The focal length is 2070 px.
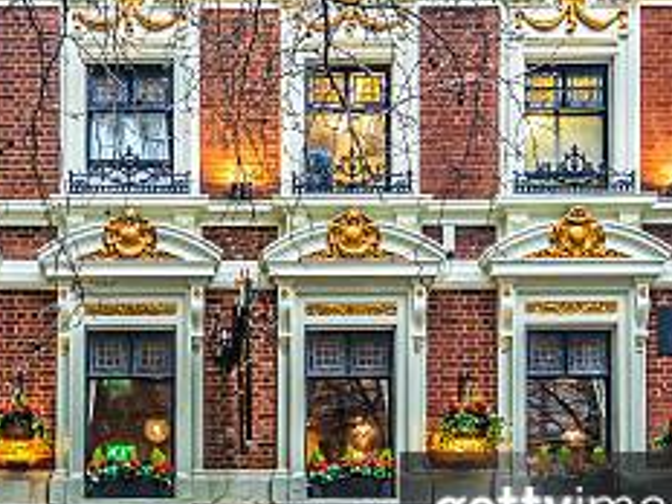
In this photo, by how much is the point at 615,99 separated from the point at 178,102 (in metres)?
4.84

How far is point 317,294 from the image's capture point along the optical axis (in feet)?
74.6

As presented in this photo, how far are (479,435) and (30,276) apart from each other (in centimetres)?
515

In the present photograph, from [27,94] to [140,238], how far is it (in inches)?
79.4

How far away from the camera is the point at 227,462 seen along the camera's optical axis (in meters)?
22.5

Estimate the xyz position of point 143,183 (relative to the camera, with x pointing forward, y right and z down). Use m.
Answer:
(22.65, -2.10, -0.74)

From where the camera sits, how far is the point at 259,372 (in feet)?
74.1

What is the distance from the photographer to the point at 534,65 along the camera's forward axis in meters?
23.2

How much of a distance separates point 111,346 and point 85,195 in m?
1.67

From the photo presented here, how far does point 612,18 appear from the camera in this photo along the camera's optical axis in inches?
911

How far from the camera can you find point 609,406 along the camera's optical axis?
2286 cm

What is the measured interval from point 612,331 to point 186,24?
575 cm

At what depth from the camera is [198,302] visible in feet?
74.1

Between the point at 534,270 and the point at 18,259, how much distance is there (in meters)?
5.61

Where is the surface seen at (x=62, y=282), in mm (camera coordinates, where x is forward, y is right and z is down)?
(22301, -2954, 326)

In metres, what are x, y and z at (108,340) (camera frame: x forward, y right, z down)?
(22.62, -2.49, 0.97)

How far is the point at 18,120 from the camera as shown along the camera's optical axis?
22528 millimetres

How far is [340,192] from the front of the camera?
22.8 m
